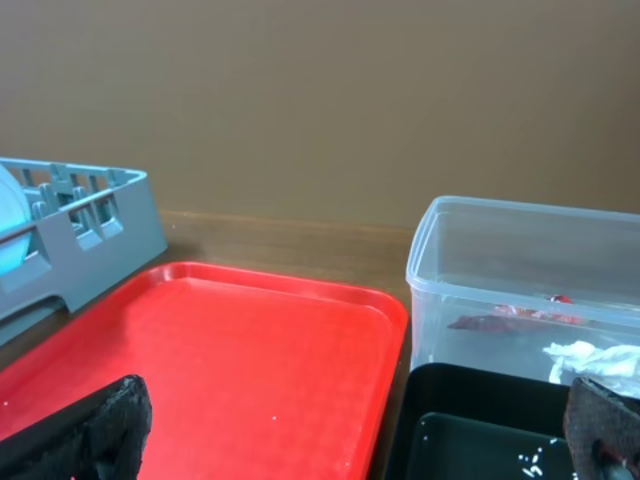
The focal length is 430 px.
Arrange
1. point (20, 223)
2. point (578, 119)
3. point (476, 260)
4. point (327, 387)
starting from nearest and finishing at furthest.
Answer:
point (327, 387) → point (20, 223) → point (476, 260) → point (578, 119)

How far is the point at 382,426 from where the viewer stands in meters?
0.301

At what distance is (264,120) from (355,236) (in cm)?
20.1

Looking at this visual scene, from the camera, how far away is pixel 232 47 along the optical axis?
0.564 meters

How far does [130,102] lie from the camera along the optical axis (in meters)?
0.631

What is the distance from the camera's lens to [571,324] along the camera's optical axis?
10.24 inches

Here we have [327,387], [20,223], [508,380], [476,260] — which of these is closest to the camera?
[508,380]

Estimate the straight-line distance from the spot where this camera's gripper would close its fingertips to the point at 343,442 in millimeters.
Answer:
227

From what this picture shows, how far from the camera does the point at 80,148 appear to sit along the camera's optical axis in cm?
68.3

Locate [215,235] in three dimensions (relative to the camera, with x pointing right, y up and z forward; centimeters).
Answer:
(-14.4, 0.6, 61.8)

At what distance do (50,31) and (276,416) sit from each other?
600mm

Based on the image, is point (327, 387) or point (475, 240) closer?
point (327, 387)

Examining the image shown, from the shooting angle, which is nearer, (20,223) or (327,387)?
(327,387)

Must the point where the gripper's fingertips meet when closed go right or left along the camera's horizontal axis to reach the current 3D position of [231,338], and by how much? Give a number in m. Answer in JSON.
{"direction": "left", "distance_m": 0.088}

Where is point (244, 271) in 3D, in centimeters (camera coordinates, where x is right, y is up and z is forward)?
(-8.0, -3.4, 48.0)

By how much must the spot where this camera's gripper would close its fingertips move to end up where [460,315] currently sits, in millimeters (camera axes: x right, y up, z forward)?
(86, -16, 187)

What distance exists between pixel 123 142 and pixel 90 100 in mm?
69

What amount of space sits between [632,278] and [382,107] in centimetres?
34.6

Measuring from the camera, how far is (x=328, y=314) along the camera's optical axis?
43.1 centimetres

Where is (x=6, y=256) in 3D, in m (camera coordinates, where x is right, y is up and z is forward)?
(-0.257, -0.014, 0.376)

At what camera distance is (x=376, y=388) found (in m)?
0.335

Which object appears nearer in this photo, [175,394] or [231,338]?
[175,394]

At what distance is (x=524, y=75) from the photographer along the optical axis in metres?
0.503

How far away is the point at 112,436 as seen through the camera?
0.085 meters

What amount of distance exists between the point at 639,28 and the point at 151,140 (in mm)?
642

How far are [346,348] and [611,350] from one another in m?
0.204

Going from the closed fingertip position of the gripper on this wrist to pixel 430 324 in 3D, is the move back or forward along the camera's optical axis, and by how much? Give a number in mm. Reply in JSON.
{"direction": "forward", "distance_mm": 201}
